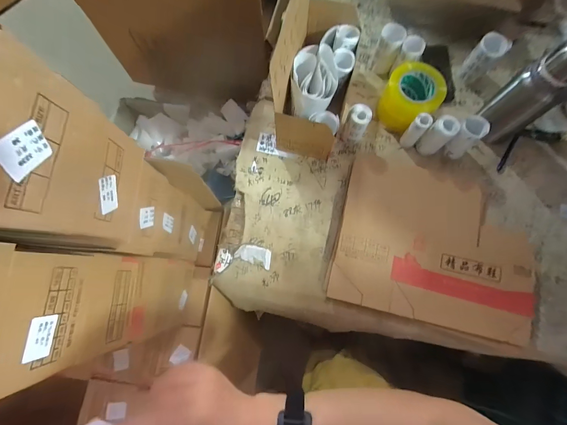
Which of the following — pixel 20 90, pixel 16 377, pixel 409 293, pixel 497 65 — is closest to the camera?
pixel 20 90

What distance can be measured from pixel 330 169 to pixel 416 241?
0.252 m

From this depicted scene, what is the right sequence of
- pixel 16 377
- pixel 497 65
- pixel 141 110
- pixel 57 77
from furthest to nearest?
pixel 141 110 > pixel 497 65 > pixel 16 377 > pixel 57 77

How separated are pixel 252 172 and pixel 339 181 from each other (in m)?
0.208

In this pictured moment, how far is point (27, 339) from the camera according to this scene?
0.269 metres

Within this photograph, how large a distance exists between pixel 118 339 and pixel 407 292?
0.529m

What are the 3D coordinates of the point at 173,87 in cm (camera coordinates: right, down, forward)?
(-44.7, -51.1, 117.8)

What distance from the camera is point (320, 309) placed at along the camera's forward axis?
0.627m

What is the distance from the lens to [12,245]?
246 mm

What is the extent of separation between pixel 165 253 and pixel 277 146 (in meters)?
0.358

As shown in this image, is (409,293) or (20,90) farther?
(409,293)

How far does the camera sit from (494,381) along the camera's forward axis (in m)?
0.934

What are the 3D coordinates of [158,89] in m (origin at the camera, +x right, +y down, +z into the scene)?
(-0.515, -0.507, 1.192)

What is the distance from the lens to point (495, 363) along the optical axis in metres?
0.899

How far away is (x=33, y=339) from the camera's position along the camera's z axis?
0.275 m

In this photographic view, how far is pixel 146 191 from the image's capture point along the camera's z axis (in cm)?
42.7

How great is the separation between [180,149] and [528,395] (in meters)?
1.310

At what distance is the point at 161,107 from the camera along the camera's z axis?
103.1cm

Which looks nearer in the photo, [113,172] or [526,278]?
[113,172]

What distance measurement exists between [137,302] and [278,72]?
17.74 inches

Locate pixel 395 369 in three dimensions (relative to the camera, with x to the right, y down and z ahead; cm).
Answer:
(45.2, 63.5, 116.4)

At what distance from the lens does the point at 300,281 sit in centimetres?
63.3

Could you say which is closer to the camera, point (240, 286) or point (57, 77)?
point (57, 77)
